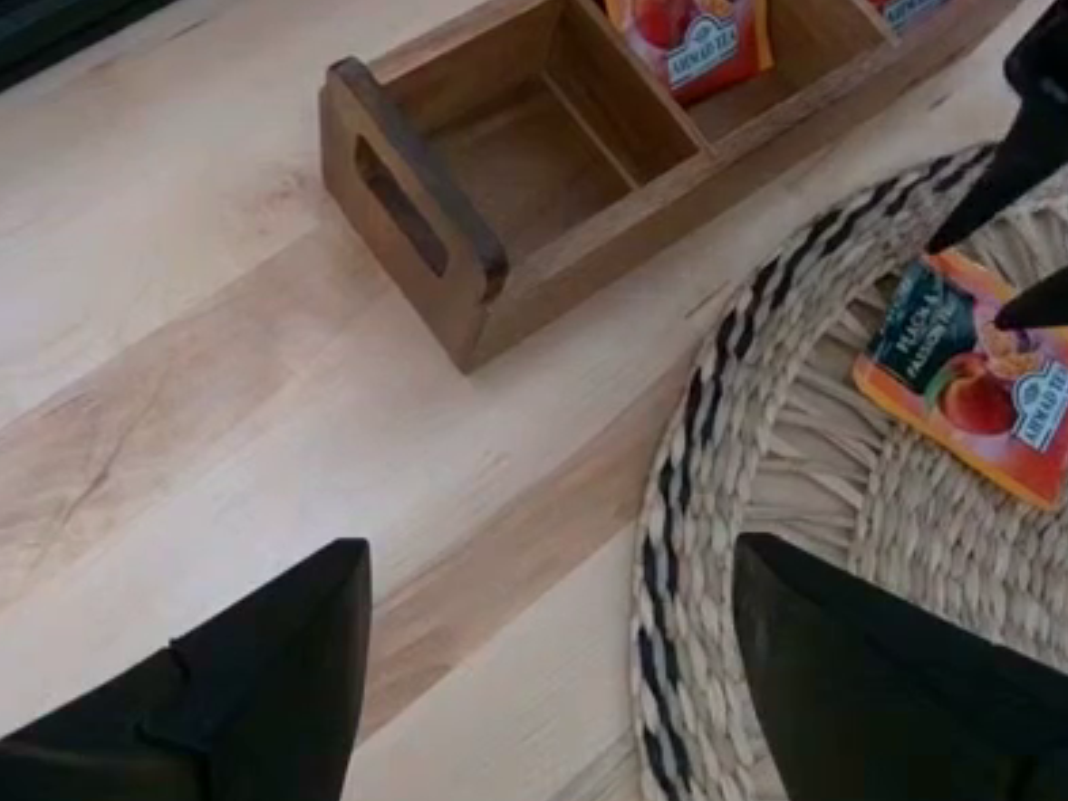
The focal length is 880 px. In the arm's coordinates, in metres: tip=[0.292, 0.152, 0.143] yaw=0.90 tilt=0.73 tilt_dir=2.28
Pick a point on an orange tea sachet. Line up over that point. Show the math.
Orange tea sachet: pixel (995, 389)
Going straight down, the gripper lands at: (430, 679)
Offset right in the image ≈ 0.177 m
Offset up in the image ≈ 0.088 m
Image right, in the arm's axes = (cos(yaw), sin(yaw)) = (cos(0.90), sin(0.90)) = (0.622, 0.783)
Image up, in the arm's axes = (-sin(yaw), cos(yaw)) = (-0.783, 0.622)
Move = offset right · image right + offset up · image up = 0.177 · (0.622, 0.783) + 0.088 · (-0.783, 0.622) = (0.041, 0.193) m
Target = tip + move = (0.292, 0.152) + (0.041, 0.193) = (0.333, 0.345) m
Distance to move = √(0.041² + 0.193²) = 0.197 m
Lined up before moving (within 0.02 m)? 0.197 ≥ 0.02, so no
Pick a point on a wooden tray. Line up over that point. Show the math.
Wooden tray: pixel (523, 169)
Going straight down, the gripper lands at: (430, 679)
Offset right in the image ≈ 0.024 m
Offset up in the image ≈ 0.155 m
Image right, in the arm's axes = (cos(yaw), sin(yaw)) = (cos(0.90), sin(0.90)) = (0.622, 0.783)
Image up, in the arm's axes = (-sin(yaw), cos(yaw)) = (-0.783, 0.622)
Move = offset right · image right + offset up · image up = 0.024 · (0.622, 0.783) + 0.155 · (-0.783, 0.622) = (-0.106, 0.115) m
Target = tip + move = (0.292, 0.152) + (-0.106, 0.115) = (0.186, 0.267) m
Distance to move = √((-0.106)² + 0.115²) = 0.156 m
Lined up before moving (within 0.02 m)? 0.156 ≥ 0.02, so no
